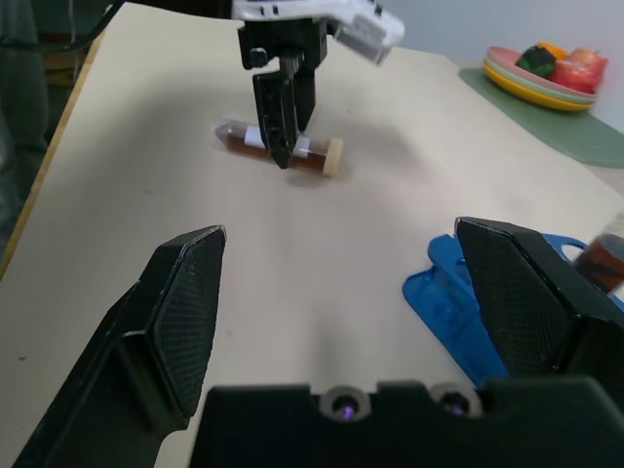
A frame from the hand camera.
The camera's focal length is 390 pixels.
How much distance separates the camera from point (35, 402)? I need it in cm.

Point (35, 402) sits about 16.5cm away.

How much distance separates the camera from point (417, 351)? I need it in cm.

Point (417, 351) sits about 23.0cm away.

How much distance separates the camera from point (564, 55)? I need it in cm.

Point (564, 55) sits about 63.4cm away.

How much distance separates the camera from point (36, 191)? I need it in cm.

Point (36, 191) sits about 25.6cm away.

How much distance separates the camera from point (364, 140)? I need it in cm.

Point (364, 140) sits about 40.3cm away.

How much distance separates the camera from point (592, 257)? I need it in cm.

Point (592, 257) sits about 21.7cm away.

